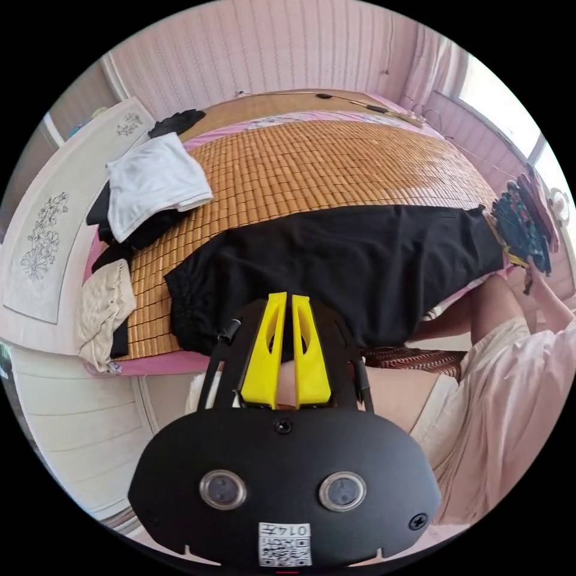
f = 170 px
Which is the more faraway one, point (315, 216) or point (204, 156)? Answer in JSON. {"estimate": "point (204, 156)"}
Which is the more faraway one, the gathered elastic waistband seen at (183, 306) or point (294, 170)? Answer in JSON. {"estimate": "point (294, 170)"}
Which is the more faraway one, point (262, 176) or point (153, 335)? Answer in JSON. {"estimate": "point (262, 176)"}
